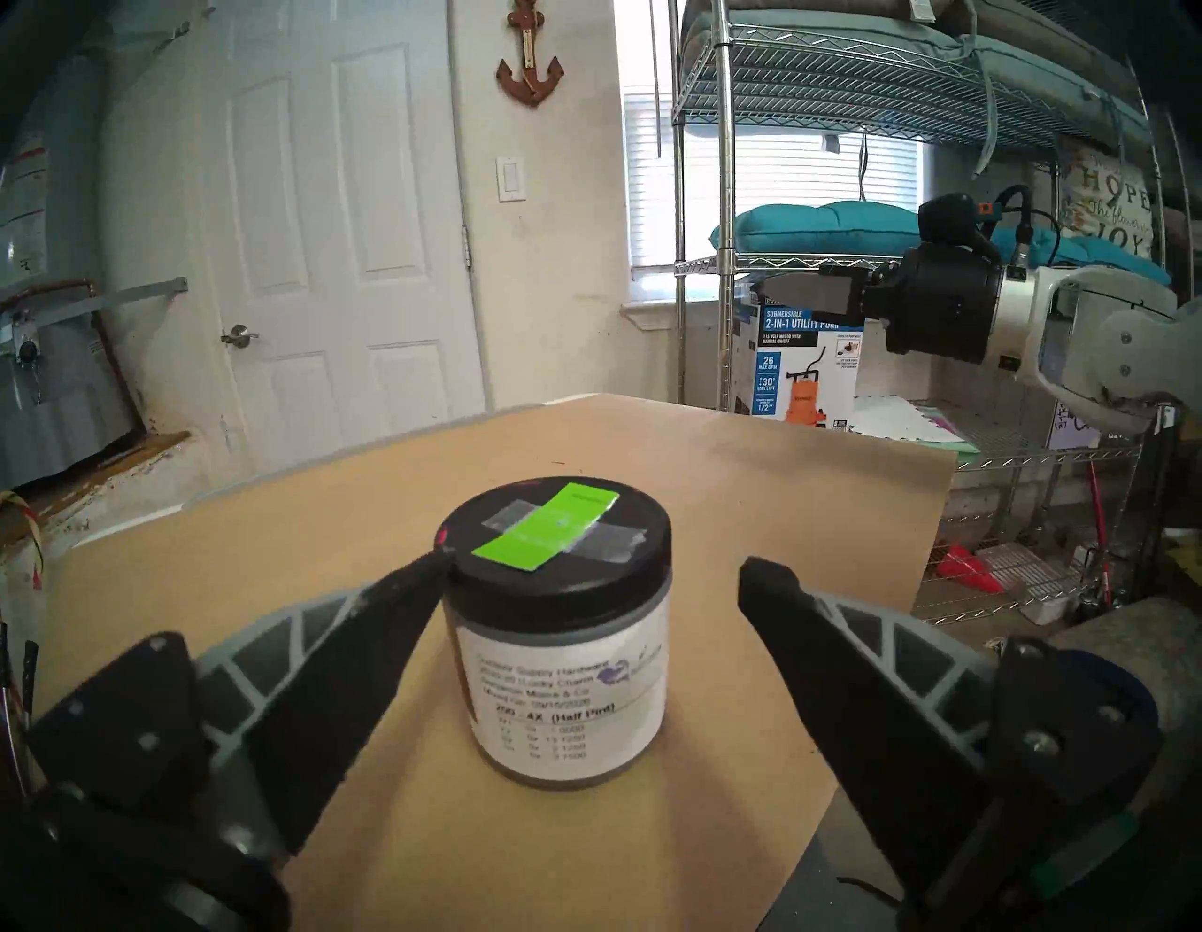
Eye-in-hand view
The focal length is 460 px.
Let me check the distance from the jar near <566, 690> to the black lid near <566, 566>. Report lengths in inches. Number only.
1.3
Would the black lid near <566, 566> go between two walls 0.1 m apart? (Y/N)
Y.
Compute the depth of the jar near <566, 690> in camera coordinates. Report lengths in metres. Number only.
0.117
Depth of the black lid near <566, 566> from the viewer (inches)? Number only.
4.6
